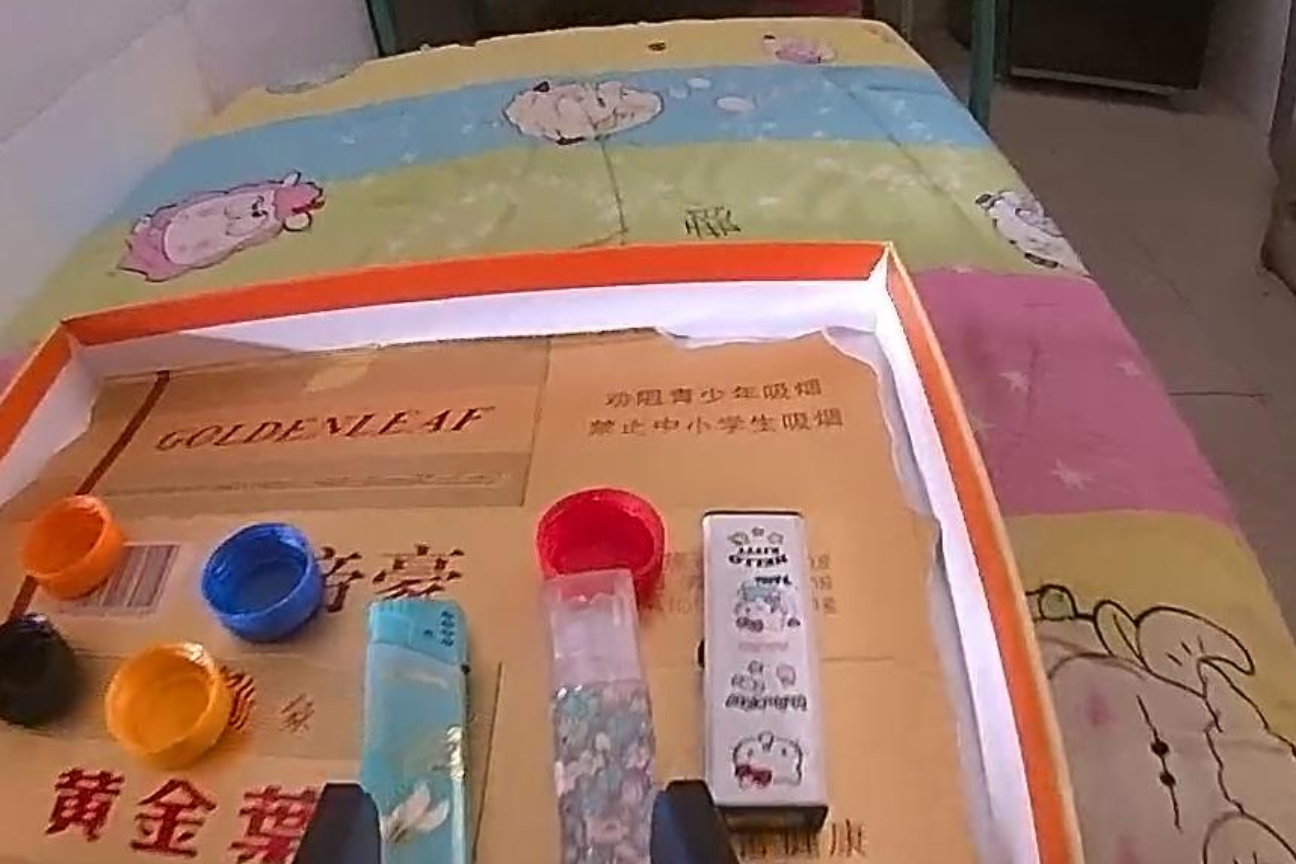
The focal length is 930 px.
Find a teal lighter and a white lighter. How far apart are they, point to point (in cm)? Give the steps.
Teal lighter: at (423, 746), depth ≈ 19.0 cm
White lighter: at (768, 671), depth ≈ 18.9 cm
Difference across the image ≈ 7.4 cm
Depth difference = 19.0 - 18.9 = 0.1 cm
Distance = √(difference across the image² + depth difference²) = √(7.4² + 0.1²) = 7.4 cm
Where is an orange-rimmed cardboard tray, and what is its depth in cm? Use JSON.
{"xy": [987, 573], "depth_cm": 18.5}
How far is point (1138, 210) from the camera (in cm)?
130.5
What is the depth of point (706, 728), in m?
0.184
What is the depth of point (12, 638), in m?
0.226
